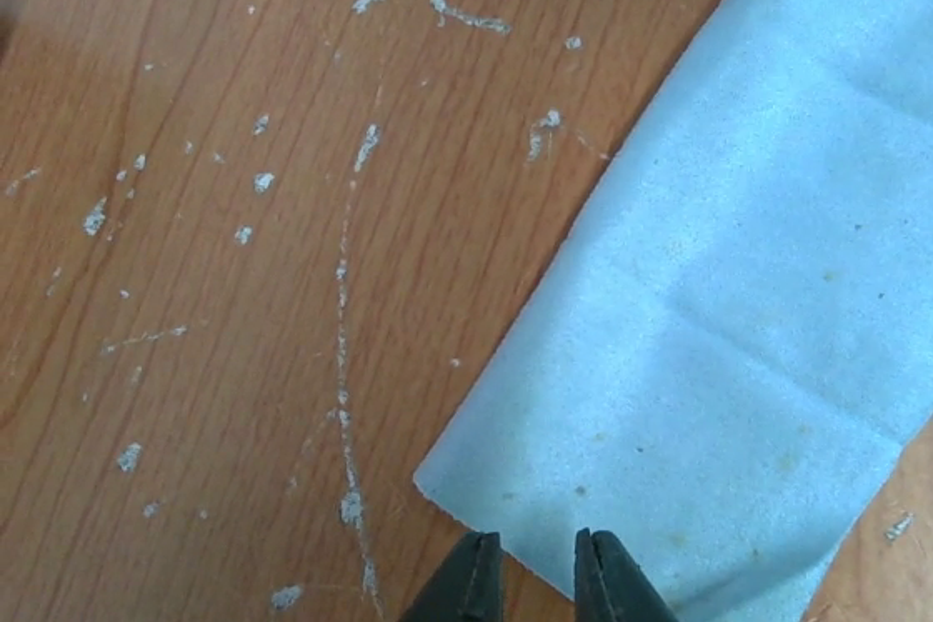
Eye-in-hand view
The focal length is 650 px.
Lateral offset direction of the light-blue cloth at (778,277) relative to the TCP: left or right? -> Right.
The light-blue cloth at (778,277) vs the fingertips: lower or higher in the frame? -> Higher.
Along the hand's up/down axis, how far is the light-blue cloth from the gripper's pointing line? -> Up by 3.3 cm.
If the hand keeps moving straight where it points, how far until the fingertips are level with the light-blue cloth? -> 3.4 cm.
